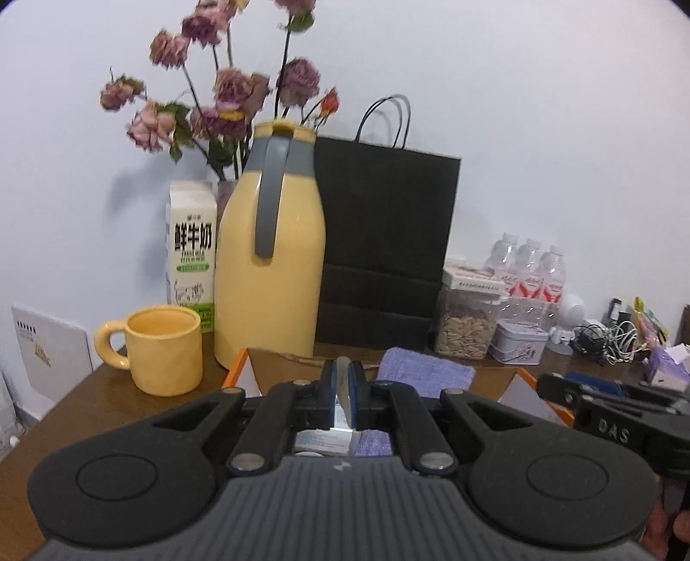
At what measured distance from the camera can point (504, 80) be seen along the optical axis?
0.51m

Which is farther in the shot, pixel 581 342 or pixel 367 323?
pixel 581 342

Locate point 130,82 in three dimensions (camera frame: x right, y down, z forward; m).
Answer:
(-0.347, -0.336, 0.360)

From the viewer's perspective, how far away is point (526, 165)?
55.7 centimetres

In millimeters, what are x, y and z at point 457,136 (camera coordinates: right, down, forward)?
(222, -294, 546)

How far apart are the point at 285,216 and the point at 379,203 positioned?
7.41 inches

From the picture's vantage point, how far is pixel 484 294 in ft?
1.56

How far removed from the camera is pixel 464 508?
0.144ft

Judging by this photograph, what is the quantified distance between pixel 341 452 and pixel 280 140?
11.85 inches

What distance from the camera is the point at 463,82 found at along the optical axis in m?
0.51

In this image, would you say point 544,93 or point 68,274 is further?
point 68,274

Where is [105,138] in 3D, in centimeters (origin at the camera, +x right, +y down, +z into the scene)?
(-54.7, -34.5, 53.3)

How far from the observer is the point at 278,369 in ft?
1.06

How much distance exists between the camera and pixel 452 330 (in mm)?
512

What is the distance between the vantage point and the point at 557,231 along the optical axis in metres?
0.59

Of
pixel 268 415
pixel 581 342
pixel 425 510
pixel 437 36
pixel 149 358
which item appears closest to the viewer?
pixel 425 510

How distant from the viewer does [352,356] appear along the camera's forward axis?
495 mm

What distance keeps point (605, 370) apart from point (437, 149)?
59.8 cm

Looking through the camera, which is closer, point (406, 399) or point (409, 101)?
point (406, 399)

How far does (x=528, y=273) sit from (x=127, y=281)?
0.88 metres

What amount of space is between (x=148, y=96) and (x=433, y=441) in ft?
2.53

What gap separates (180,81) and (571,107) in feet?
2.83

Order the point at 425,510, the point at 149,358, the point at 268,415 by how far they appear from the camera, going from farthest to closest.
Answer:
the point at 149,358 → the point at 268,415 → the point at 425,510
